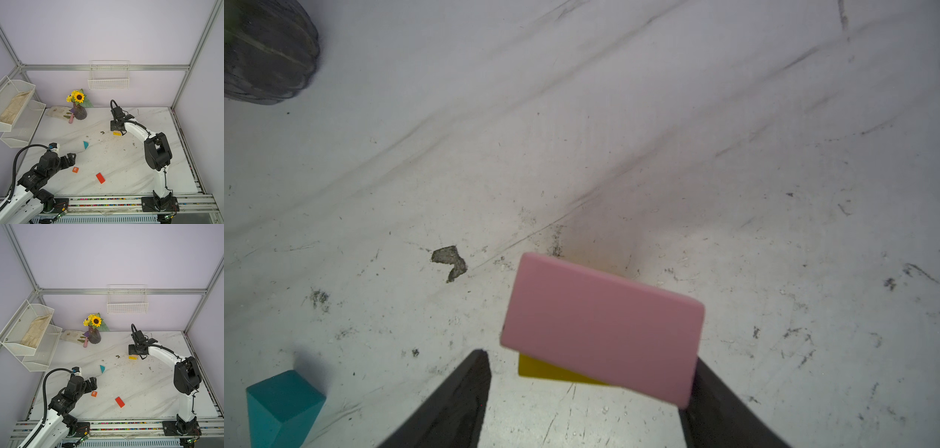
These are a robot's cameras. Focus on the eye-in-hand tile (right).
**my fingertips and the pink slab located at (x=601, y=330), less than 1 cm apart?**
No.

